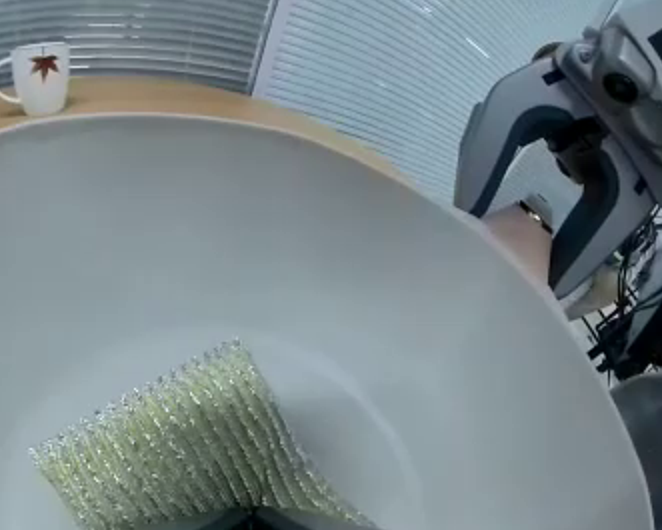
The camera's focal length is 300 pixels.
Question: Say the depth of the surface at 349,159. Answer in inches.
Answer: 6.3

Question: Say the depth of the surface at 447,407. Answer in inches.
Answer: 5.8

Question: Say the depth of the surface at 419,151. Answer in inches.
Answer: 46.1

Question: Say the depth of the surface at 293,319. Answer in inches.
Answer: 6.3

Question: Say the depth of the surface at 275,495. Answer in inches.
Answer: 3.9

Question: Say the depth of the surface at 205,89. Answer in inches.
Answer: 24.8

